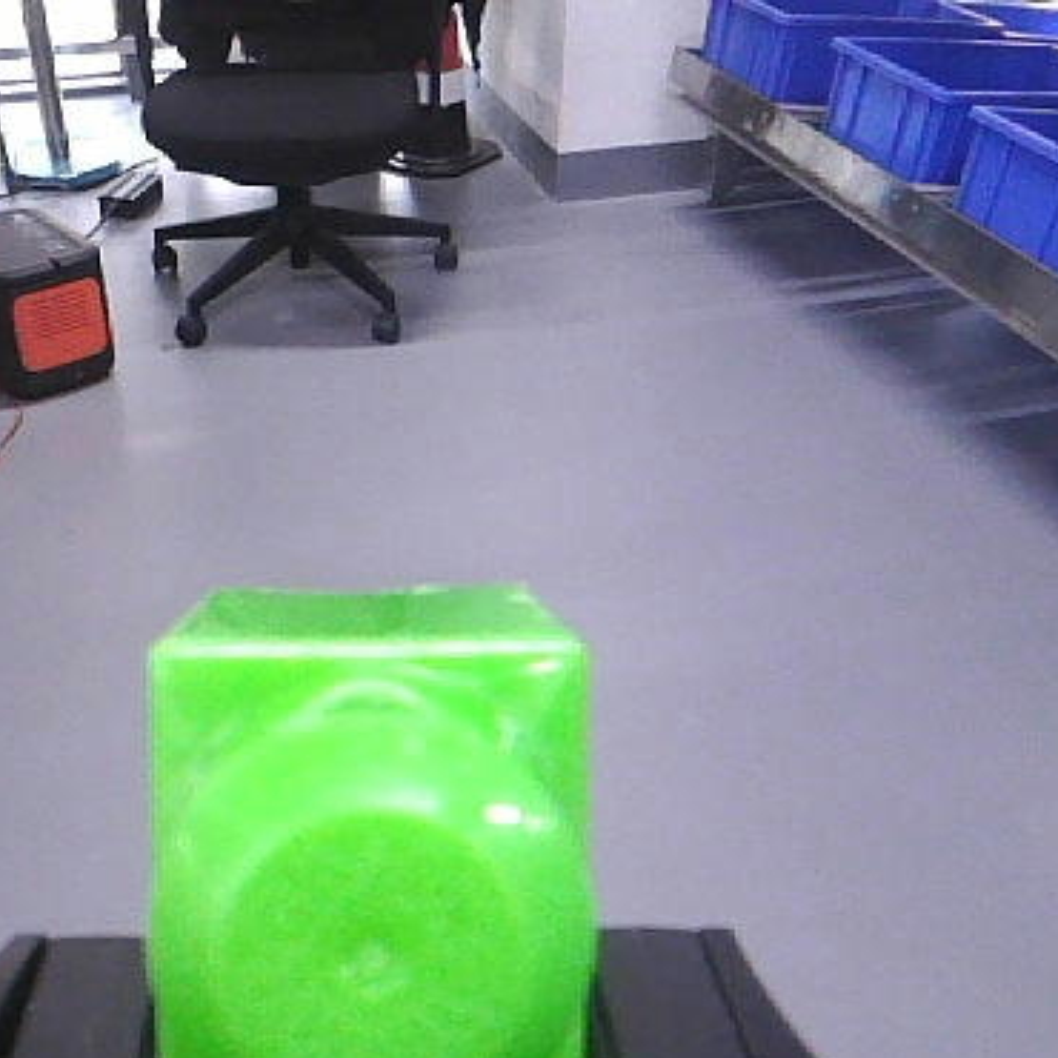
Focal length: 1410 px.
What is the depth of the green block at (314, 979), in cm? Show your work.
True size ~ 3.0 cm
Edges: (150, 979), (593, 979)
Apparent size = 593 - 150 = 443 px
Depth = focal length * true size / apparent size = 1410 * 3.0 / 443 = 9.5 cm
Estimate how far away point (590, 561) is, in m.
2.052
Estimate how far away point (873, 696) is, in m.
1.800
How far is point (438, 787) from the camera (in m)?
0.092
